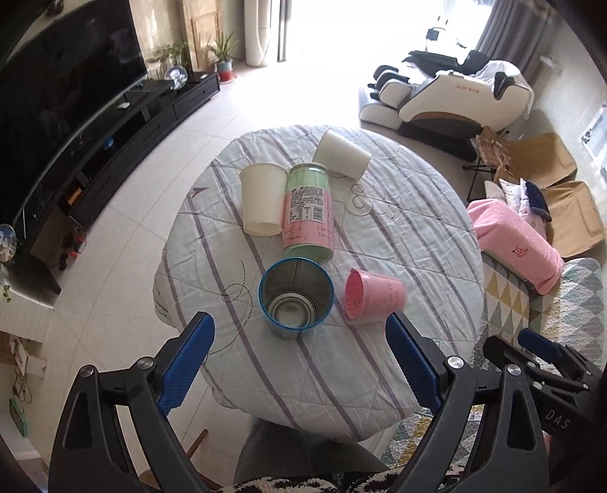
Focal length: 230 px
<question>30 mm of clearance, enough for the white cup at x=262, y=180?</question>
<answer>no</answer>
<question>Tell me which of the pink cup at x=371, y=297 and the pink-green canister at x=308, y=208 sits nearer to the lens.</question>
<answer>the pink cup</answer>
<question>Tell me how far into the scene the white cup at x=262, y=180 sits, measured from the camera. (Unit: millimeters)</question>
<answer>approximately 302 mm</answer>
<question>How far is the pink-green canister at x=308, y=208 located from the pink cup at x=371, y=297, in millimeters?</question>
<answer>approximately 132 mm</answer>
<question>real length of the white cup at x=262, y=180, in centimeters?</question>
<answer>approximately 10.2 cm</answer>
